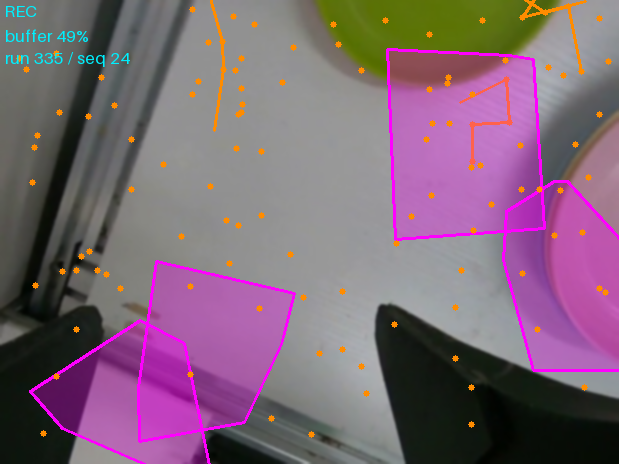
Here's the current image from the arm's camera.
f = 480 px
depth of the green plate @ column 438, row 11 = 296 mm
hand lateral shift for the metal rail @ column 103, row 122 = left 115 mm
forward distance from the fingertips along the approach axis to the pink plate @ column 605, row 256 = 129 mm
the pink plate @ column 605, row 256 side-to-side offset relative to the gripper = right 253 mm
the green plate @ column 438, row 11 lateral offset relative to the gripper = right 123 mm
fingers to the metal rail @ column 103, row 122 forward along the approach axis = 251 mm
